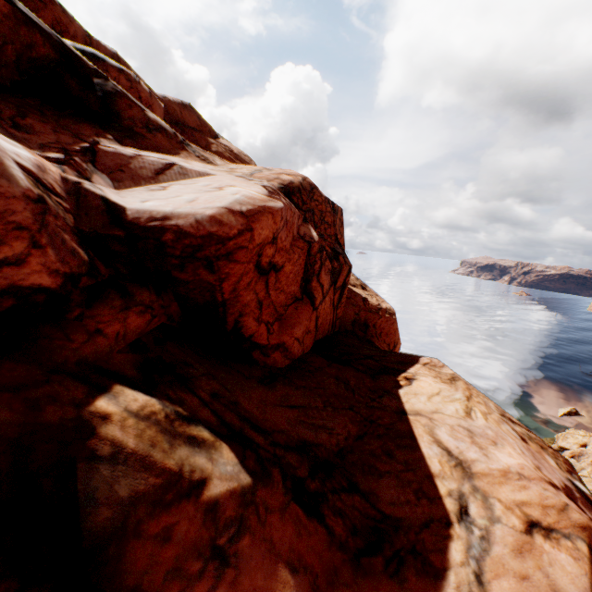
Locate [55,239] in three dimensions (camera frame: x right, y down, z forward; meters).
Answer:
(-5.04, -1.19, 6.19)

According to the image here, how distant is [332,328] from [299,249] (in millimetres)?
6425

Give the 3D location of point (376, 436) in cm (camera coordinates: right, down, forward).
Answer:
(225, 394, 832)

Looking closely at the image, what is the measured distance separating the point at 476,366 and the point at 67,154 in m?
62.3

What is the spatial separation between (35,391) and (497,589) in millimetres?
8883

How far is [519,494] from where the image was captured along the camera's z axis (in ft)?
22.7

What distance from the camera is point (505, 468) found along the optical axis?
24.4ft

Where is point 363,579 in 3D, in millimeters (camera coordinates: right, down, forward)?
(1247, 5272, 5504)

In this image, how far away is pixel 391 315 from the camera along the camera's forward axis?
22.1m

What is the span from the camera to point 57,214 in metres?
6.60

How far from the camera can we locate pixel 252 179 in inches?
521

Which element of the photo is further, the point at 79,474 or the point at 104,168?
the point at 104,168

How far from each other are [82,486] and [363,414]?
7080mm

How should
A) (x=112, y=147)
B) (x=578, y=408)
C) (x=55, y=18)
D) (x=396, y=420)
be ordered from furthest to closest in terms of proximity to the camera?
(x=578, y=408), (x=55, y=18), (x=112, y=147), (x=396, y=420)

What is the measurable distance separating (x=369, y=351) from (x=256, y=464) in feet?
27.8

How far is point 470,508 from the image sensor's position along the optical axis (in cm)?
666

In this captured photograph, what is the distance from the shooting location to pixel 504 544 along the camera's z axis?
6070 millimetres

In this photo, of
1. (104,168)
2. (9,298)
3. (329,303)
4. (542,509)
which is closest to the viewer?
(9,298)

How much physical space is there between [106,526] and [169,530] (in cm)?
87

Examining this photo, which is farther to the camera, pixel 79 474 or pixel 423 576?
pixel 423 576

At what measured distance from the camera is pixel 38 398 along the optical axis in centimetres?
462

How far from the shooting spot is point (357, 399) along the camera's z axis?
9703mm
